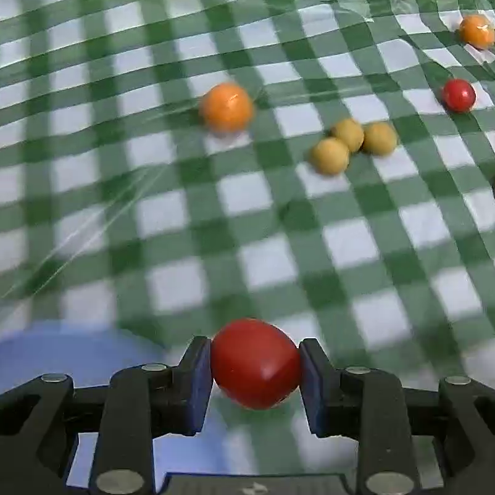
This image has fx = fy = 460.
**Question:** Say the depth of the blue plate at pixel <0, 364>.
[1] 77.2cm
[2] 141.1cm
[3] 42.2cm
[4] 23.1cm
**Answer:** 4

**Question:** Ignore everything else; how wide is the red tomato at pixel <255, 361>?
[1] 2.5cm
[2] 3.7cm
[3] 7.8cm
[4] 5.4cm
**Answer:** 1

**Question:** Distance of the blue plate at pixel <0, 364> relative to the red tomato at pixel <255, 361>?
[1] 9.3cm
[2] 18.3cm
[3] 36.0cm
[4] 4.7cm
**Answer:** 2

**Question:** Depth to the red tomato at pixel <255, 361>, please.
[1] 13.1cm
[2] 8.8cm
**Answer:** 1

